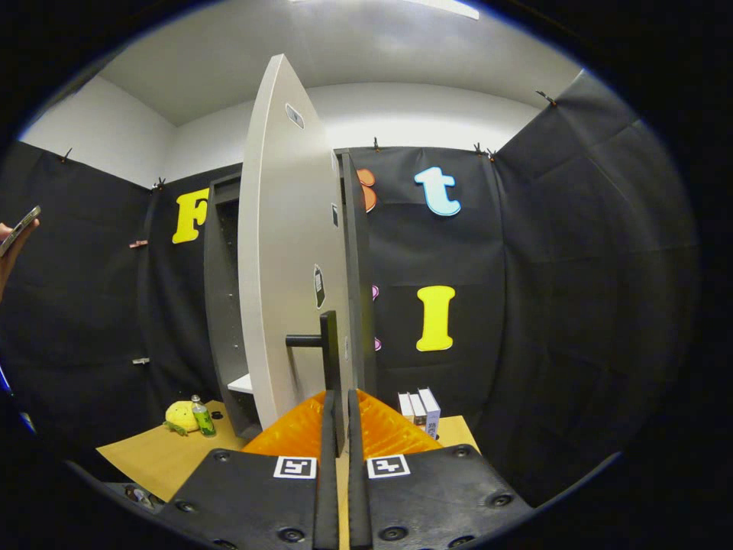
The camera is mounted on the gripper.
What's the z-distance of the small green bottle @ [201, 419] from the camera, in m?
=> 0.570 m, roughly.
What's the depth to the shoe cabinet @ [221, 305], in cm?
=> About 54.8 cm.
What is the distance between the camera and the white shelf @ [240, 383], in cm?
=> About 52.4 cm.
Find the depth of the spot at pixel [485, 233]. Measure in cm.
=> 79.0 cm.
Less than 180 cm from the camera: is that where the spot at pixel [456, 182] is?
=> Yes
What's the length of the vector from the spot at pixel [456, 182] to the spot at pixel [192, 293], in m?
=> I'd say 1.202 m.
